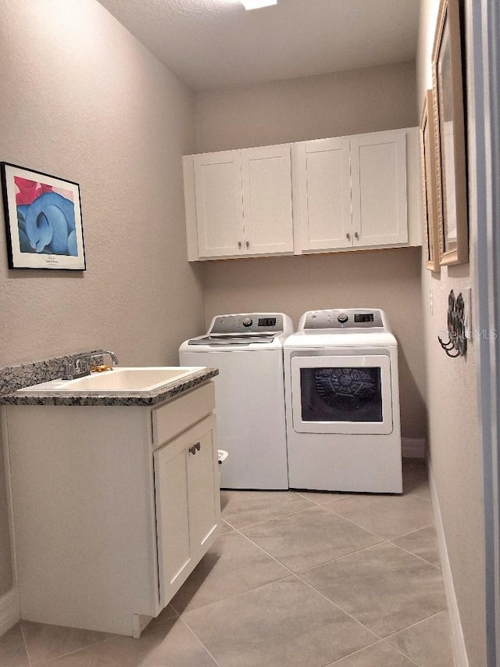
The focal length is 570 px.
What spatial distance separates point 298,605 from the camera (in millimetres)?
2174

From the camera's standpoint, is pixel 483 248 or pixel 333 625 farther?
pixel 333 625

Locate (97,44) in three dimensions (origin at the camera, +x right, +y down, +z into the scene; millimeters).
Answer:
(-774, -1464, 2900)

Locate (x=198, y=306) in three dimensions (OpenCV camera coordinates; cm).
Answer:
(-38, -20, 424)

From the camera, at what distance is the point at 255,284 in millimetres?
4266

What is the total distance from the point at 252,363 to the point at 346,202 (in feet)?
4.00

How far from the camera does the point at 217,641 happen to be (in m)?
1.97

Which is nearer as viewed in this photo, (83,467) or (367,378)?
(83,467)

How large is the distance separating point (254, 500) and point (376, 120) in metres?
2.65

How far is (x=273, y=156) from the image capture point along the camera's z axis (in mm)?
3809

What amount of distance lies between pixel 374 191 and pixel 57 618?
2.91 m

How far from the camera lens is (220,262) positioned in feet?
14.2

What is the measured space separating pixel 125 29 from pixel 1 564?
2.78 m

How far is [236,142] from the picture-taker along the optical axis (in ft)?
13.9

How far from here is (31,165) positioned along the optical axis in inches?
92.8

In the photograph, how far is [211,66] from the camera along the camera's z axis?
3787mm

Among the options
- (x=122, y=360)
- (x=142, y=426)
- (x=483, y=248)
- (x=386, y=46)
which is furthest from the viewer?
(x=386, y=46)

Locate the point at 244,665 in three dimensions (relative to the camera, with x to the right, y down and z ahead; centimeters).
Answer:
(-2, 106, 183)

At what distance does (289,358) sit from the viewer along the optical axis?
11.2 ft

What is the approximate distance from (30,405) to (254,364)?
161cm

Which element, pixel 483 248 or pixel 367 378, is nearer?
pixel 483 248

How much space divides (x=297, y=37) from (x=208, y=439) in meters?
2.47

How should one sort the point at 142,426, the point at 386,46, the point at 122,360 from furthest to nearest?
the point at 386,46
the point at 122,360
the point at 142,426
